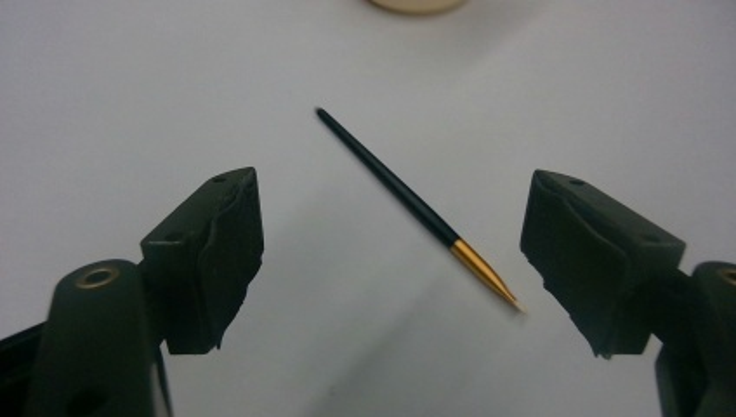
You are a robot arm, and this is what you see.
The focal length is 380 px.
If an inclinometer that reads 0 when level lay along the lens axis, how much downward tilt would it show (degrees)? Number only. 61
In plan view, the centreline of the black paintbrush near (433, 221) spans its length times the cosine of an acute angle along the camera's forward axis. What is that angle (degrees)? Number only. 44
